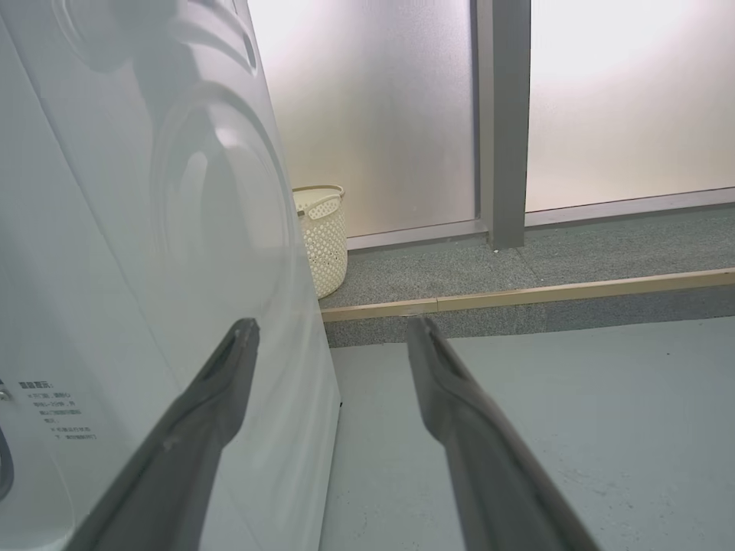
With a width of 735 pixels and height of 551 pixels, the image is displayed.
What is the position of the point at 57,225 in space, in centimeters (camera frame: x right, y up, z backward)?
(-16.0, 2.6, -17.8)

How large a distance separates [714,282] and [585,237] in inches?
12.09

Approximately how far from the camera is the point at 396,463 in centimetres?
67.5

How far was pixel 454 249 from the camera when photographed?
45.60 inches

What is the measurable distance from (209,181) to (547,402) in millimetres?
728

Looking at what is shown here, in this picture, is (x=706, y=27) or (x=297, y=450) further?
(x=706, y=27)

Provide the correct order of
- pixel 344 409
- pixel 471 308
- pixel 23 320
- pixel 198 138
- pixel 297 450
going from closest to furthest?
pixel 23 320, pixel 198 138, pixel 297 450, pixel 344 409, pixel 471 308

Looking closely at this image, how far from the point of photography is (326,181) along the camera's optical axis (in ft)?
3.80

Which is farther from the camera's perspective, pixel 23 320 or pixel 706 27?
pixel 706 27

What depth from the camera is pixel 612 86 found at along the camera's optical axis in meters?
1.02

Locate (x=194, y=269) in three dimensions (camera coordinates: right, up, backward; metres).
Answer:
(-0.142, 0.005, -0.298)

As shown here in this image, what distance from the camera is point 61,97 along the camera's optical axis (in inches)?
7.18

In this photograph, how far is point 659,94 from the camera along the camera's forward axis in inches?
40.28

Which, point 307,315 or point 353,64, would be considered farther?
point 353,64

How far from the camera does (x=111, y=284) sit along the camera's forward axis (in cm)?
21.0

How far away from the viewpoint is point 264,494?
0.39m

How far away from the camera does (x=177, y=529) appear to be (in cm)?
6.0

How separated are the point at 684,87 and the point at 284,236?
1141 mm

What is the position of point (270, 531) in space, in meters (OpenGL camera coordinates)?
(-0.104, -0.275, -0.393)

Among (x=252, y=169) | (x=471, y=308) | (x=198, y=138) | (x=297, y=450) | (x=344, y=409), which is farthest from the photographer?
(x=471, y=308)

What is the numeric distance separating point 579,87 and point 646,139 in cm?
24.9

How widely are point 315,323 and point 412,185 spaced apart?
652 mm

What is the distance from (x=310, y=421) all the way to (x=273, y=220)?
0.31 meters
